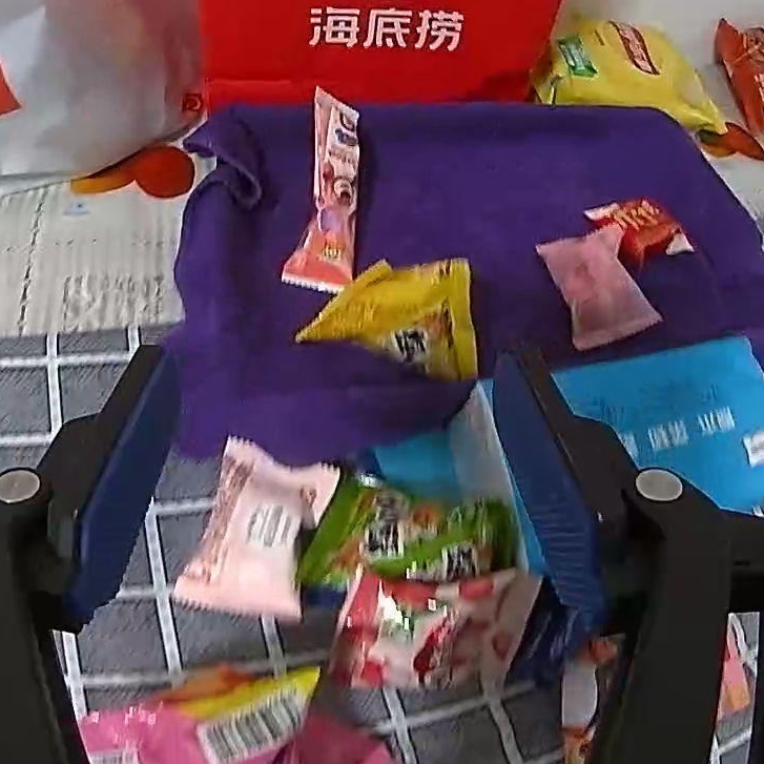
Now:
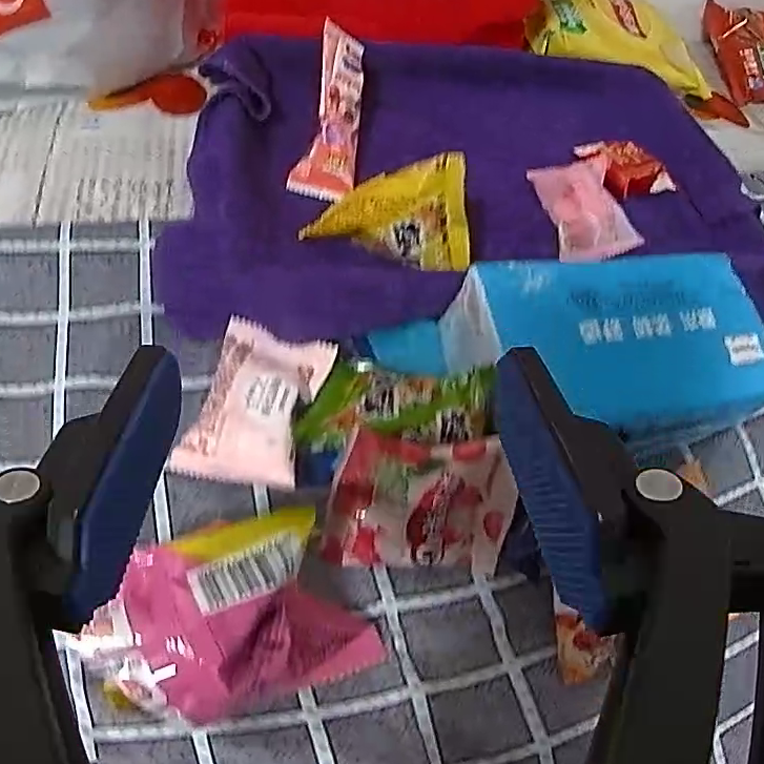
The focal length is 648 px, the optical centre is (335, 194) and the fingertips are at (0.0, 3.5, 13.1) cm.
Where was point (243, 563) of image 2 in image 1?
[250, 718]
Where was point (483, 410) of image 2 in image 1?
[491, 544]
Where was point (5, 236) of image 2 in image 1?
out of view
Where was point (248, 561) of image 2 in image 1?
[255, 716]
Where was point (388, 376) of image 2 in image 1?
[393, 499]
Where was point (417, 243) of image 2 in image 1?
[421, 349]
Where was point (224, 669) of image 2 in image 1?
out of view
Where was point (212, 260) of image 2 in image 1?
[206, 375]
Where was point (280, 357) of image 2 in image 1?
[281, 481]
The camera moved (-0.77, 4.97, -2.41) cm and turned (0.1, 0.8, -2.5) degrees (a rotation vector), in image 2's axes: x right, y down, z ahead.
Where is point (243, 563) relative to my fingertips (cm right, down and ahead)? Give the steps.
Match in image 1: (250, 718)
Lens distortion: too large to triangulate
Depth ≈ 17.5 cm
Right of the camera ≈ -2.8 cm
Down from the camera ≈ 11.3 cm
Offset = (right, down, depth) - fingertips = (-2.8, 11.3, 17.5) - (0.0, 3.5, 13.1) = (-2.8, 7.8, 4.4) cm
Between the fingers? no
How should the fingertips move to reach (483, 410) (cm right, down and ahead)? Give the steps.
Match in image 1: (491, 544)
Lens distortion: too large to triangulate
Depth ≈ 23.8 cm
Right of the camera ≈ 5.8 cm
Down from the camera ≈ 8.4 cm
Offset = (right, down, depth) - fingertips = (5.8, 8.4, 23.8) - (0.0, 3.5, 13.1) = (5.8, 4.9, 10.7) cm
Between the fingers? no
